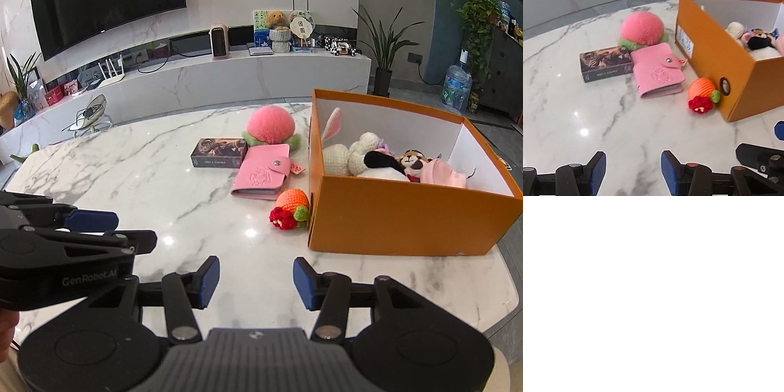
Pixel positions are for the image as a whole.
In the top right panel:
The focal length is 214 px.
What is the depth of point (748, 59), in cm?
22.1
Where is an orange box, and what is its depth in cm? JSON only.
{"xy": [777, 83], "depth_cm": 25.7}
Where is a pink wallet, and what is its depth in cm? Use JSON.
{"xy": [658, 70], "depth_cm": 34.5}
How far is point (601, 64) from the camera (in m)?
0.354
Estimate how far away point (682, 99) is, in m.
0.334
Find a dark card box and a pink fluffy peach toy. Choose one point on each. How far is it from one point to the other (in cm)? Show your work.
Dark card box: pixel (606, 64), depth ≈ 35.5 cm
Pink fluffy peach toy: pixel (642, 29), depth ≈ 36.6 cm
Difference in the image plane ≈ 9.0 cm
Depth difference = 36.6 − 35.5 = 1.1 cm
Distance = √(difference in the image plane² + depth difference²) = √(9.0² + 1.1²) = 9.1 cm
